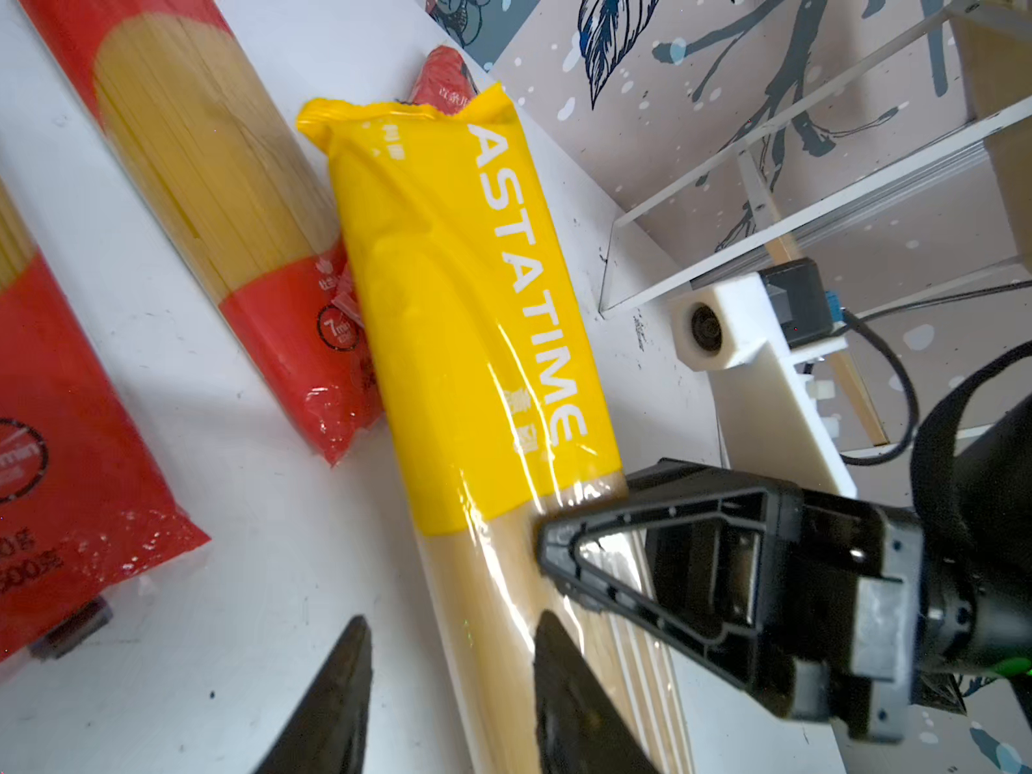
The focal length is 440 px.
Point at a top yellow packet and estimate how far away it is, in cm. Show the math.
Position in the image: (490, 388)
Opposite edges: (404, 104), (523, 504)
Span in the image = sqrt((523 - 404)^2 + (504 - 104)^2) = 417 px
True span: about 15.0 cm
Depth = focal length * true span / span in the image = 440 * 15.0 / 417 = 15.8 cm
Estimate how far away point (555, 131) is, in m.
0.582
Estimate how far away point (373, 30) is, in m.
0.351
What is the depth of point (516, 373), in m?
0.161
